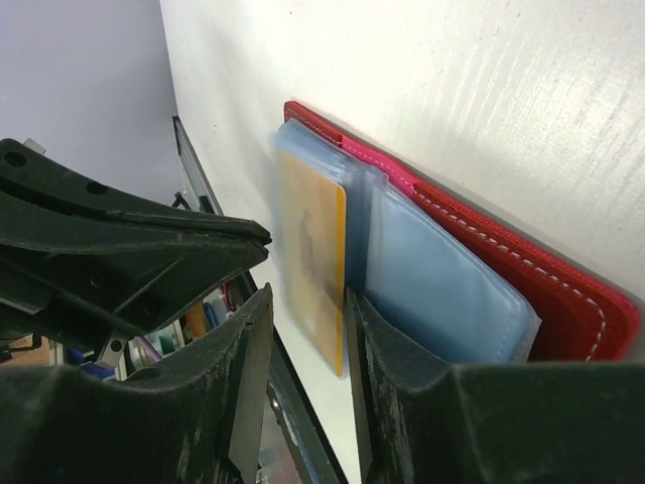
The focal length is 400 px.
**What depth does the camera see the point at x=523, y=44 at, in inches?**
2.9

**Depth estimate for the point at x=609, y=36, please. I need it in inches.**
2.4

**Tell me the distance from the viewpoint to the point at x=21, y=95. I need it in inches.**
20.8

